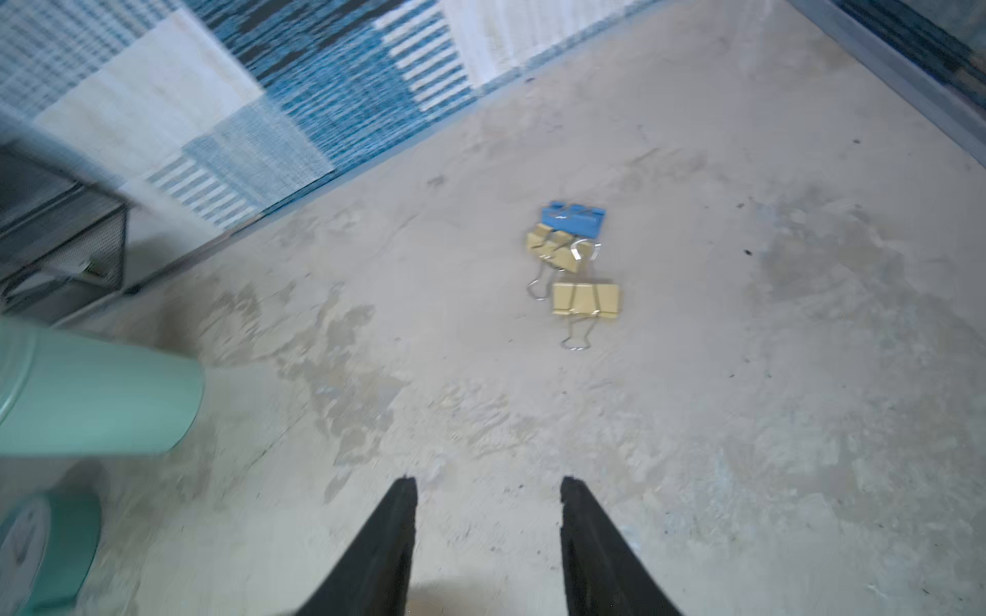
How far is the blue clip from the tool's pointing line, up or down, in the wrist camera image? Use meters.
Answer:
up: 0.016 m
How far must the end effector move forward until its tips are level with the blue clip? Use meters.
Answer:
approx. 0.237 m
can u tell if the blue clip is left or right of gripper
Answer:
right
